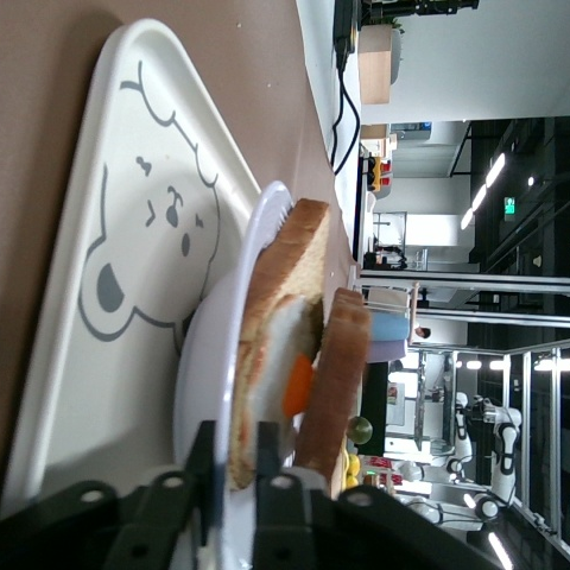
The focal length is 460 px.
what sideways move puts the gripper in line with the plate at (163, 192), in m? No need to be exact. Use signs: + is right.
-0.03
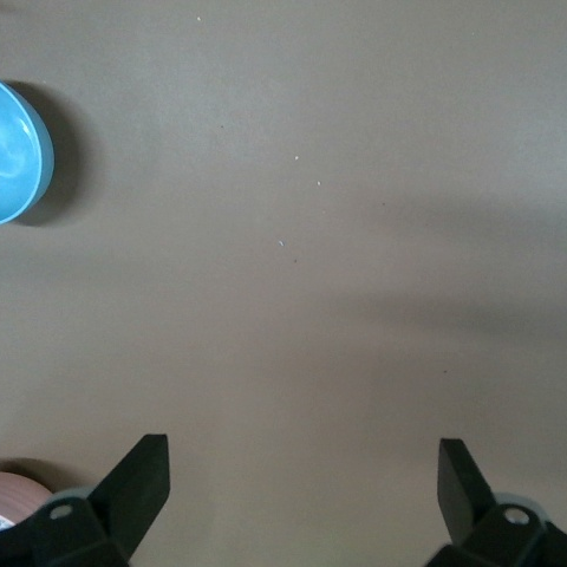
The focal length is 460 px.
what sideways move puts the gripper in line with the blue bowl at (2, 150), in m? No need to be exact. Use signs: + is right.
-0.30
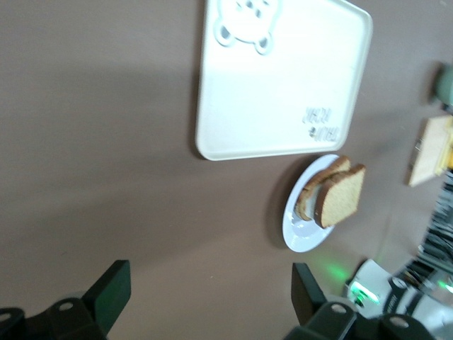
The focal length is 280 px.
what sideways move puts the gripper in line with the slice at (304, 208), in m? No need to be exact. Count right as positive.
0.17
